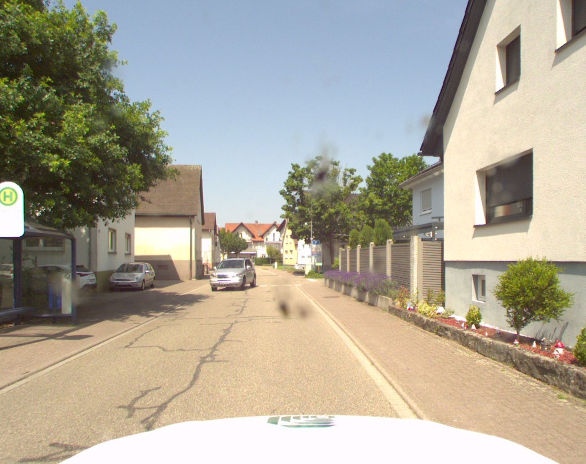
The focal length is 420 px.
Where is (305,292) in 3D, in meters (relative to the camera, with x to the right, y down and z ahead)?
(0.59, 2.96, 20.39)

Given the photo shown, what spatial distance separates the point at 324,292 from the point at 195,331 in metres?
11.3

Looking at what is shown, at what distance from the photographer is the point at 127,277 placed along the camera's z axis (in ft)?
70.0

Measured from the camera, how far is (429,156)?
11875 mm

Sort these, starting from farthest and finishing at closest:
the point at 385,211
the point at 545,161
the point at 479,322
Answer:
1. the point at 385,211
2. the point at 479,322
3. the point at 545,161

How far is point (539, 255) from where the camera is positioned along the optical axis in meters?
7.25

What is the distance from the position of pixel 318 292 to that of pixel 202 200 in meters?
24.5

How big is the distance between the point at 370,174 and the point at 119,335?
32720mm

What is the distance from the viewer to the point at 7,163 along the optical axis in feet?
30.8

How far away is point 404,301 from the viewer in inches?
442

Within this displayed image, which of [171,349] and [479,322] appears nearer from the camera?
[171,349]

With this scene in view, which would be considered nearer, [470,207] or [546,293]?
[546,293]

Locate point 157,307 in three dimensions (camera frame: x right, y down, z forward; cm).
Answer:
(-474, 262, 1453)

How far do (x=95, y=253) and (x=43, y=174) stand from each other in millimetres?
10667

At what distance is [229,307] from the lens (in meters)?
14.5

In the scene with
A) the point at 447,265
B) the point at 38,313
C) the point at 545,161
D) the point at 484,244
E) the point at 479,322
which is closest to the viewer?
the point at 545,161

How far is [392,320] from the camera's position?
1013 centimetres

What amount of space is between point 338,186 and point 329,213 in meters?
2.46

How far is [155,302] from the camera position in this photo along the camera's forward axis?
52.6 ft

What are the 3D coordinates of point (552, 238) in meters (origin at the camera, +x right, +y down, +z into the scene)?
(4.33, 0.12, 6.96)

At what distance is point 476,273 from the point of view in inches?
370

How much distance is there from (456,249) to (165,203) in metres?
29.1

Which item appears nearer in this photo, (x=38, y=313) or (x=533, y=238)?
(x=533, y=238)
